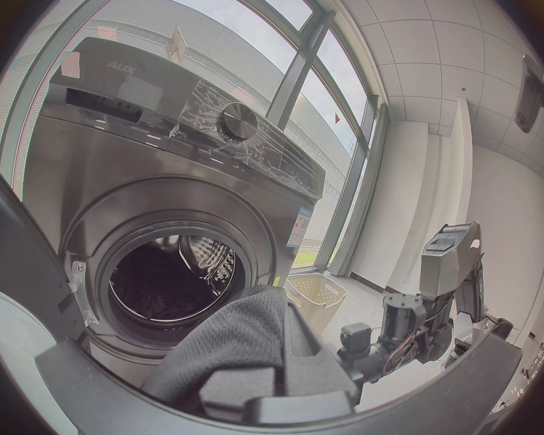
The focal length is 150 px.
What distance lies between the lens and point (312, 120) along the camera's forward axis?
1.179 meters

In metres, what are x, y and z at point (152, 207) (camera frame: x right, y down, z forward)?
(-0.169, -0.014, 0.182)

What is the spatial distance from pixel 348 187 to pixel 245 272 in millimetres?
1982

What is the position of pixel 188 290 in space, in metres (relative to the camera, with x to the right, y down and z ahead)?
(-0.292, 0.253, 0.461)

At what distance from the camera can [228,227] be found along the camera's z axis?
0.908 feet

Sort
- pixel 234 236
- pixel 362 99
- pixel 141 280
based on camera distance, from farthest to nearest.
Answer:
pixel 362 99, pixel 141 280, pixel 234 236

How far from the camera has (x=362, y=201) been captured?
6.199ft

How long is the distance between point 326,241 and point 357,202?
0.693 metres

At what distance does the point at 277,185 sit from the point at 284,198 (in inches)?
1.57

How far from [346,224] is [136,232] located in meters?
2.193

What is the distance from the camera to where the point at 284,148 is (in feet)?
0.970

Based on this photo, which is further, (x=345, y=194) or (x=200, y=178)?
(x=345, y=194)

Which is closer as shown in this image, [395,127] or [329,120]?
[329,120]

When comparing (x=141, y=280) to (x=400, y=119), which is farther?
(x=400, y=119)

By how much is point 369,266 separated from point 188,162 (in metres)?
2.465

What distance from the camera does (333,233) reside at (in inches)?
77.48

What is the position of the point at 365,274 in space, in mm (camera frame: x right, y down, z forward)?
(1384, 846, 1953)

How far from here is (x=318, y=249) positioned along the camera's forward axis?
6.638ft

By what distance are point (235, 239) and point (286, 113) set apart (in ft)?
3.066

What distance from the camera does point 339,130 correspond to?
1480 mm

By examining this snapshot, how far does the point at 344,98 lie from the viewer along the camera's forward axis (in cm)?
124.6

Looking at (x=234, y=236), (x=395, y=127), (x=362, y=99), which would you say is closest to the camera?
(x=234, y=236)

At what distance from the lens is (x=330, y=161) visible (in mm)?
1546
